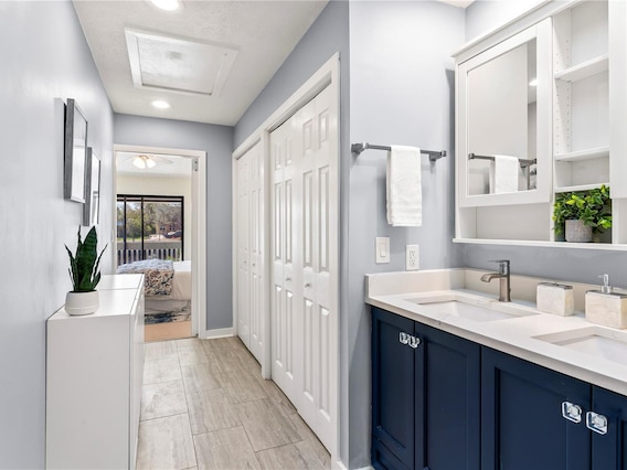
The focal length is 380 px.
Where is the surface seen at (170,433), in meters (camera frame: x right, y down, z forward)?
(-0.86, 1.20, 2.33)

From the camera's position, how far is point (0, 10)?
1079mm

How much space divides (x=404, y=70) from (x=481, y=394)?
152cm

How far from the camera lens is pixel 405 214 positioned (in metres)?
1.82

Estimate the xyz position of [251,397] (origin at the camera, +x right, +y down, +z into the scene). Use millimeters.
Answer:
(-452, 1181, 2791)

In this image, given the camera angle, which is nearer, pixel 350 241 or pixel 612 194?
pixel 612 194

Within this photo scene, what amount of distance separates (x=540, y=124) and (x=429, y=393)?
119 centimetres

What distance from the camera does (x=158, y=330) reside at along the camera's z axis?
470 cm

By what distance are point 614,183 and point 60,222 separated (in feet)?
7.41

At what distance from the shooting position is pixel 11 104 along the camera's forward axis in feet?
3.85

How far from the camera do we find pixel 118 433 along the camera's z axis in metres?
1.60

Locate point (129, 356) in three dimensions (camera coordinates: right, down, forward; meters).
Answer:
(-0.78, 0.51, 1.63)

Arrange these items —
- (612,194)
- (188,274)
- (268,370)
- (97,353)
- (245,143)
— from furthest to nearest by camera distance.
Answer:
(188,274) → (245,143) → (268,370) → (97,353) → (612,194)

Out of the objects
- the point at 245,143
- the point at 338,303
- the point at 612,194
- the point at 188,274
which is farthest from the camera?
the point at 188,274

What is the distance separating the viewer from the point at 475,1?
2.02 meters

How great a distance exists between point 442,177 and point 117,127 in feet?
11.2

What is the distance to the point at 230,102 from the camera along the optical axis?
3570 mm

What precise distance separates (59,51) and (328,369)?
200 centimetres

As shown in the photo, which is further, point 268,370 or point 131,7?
point 268,370

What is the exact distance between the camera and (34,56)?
140 centimetres

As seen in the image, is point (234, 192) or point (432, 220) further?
point (234, 192)

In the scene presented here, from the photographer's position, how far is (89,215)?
2499 millimetres

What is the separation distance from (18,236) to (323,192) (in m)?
1.36
